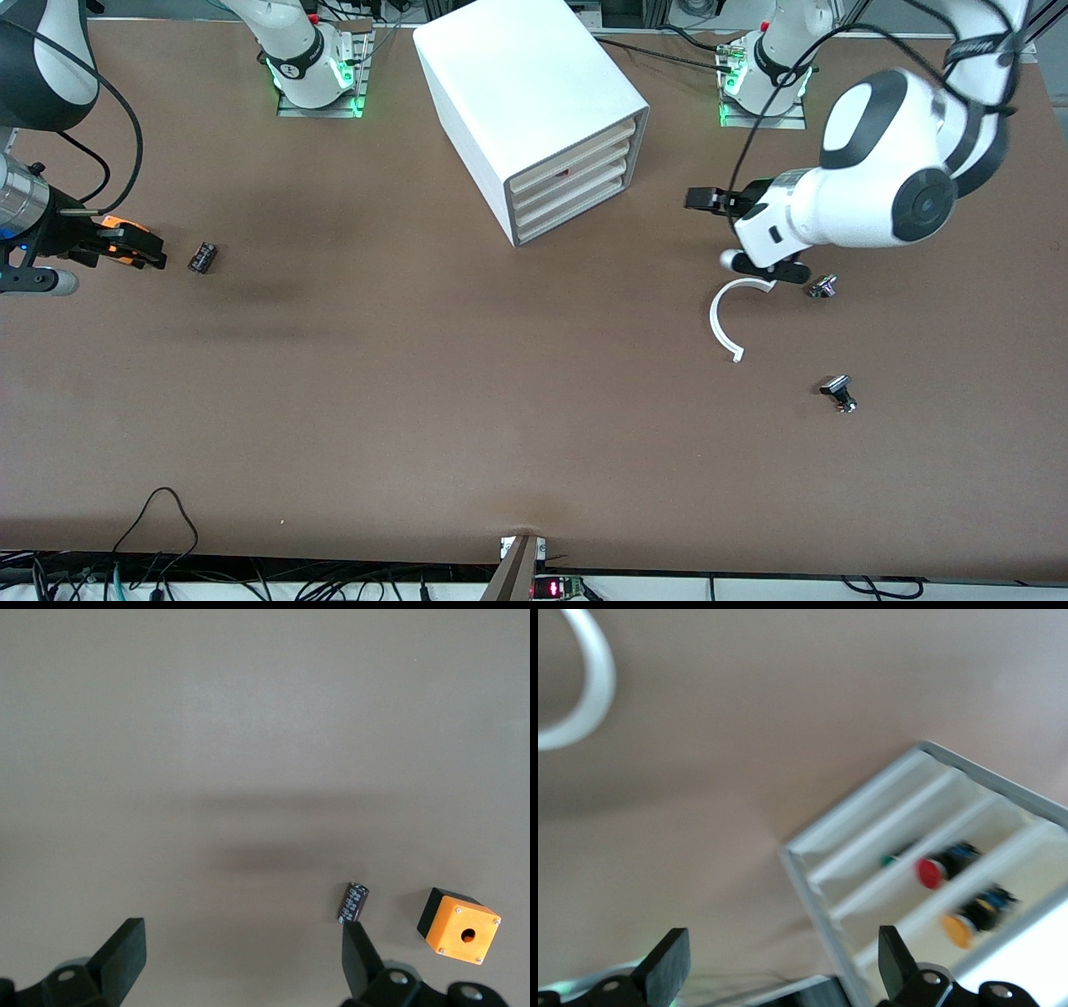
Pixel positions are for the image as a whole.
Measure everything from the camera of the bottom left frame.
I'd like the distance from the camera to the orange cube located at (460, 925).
The depth is 0.468 m.
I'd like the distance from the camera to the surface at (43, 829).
The depth is 0.507 m.
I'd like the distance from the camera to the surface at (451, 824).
The depth is 0.508 m.
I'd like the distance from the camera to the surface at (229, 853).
The depth is 0.514 m.
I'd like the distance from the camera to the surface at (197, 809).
The depth is 0.502 m.
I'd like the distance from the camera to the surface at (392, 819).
The depth is 0.506 m.
